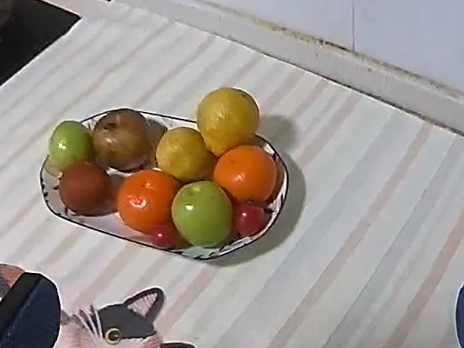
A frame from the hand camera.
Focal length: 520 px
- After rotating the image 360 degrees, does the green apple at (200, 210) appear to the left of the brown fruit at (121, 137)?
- No.
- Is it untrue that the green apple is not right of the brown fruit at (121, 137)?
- Yes.
